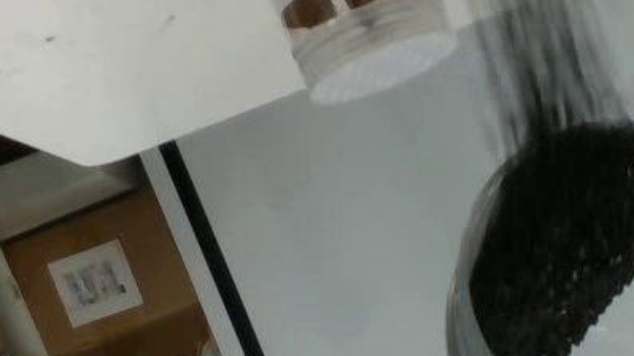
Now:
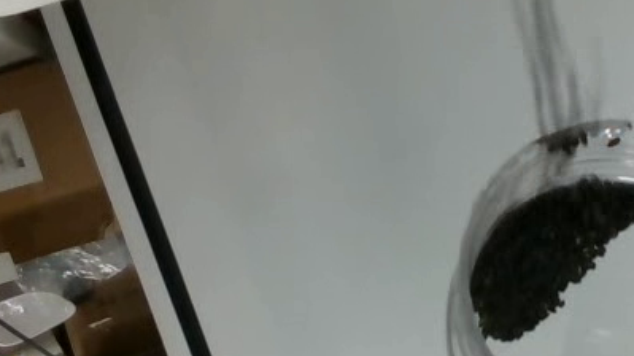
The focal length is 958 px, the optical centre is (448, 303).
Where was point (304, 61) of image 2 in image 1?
[382, 174]
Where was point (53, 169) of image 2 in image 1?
[152, 292]
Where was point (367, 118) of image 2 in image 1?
[445, 223]
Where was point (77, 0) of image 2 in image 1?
[171, 139]
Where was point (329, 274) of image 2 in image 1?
out of view
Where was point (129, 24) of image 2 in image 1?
[218, 154]
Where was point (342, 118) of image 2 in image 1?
[421, 225]
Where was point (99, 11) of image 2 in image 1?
[190, 145]
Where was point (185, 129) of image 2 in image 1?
[273, 247]
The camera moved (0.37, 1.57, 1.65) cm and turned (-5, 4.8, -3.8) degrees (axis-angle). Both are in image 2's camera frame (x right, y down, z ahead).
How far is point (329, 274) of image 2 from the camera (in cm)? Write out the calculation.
Same point in image 1: out of view, so can't triangulate
Depth by eye: about 111.0 cm
